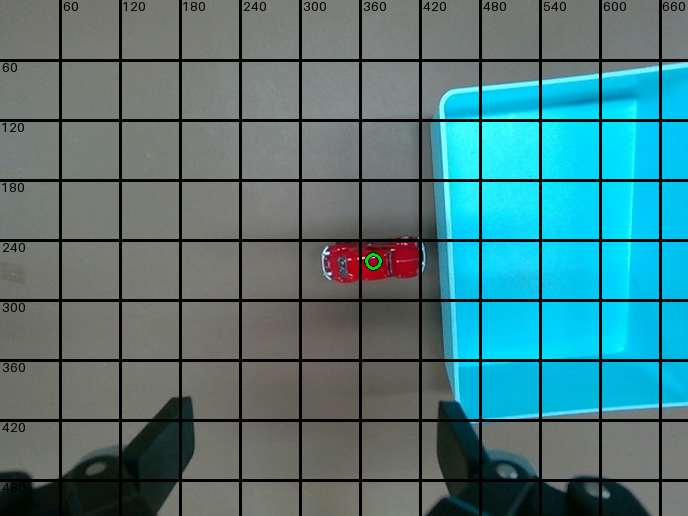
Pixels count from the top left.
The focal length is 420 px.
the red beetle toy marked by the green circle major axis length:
11.3 centimeters
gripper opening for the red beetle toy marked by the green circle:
4.4 centimeters
